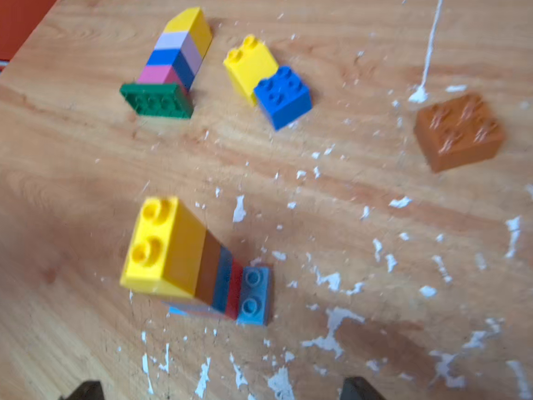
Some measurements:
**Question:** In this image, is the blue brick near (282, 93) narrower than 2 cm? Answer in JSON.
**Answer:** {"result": false}

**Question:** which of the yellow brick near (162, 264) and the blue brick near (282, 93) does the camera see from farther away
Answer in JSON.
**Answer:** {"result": "blue brick"}

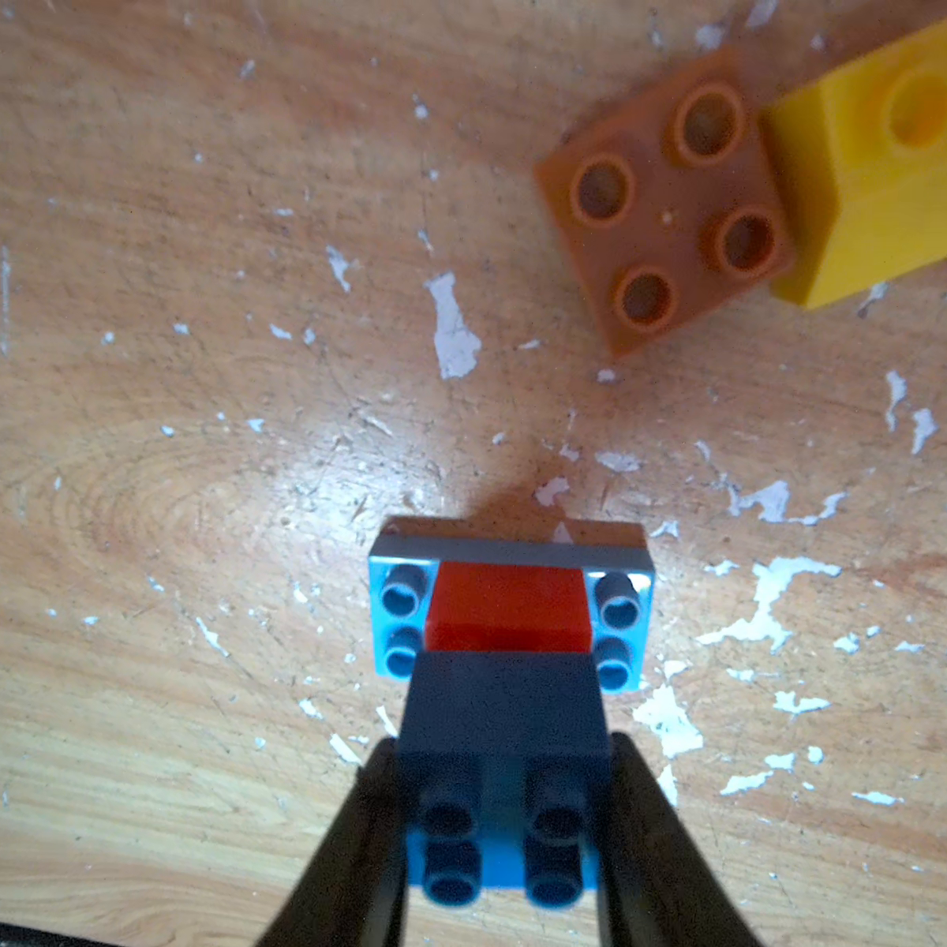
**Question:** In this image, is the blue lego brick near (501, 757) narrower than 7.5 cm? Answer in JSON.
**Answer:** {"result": true}

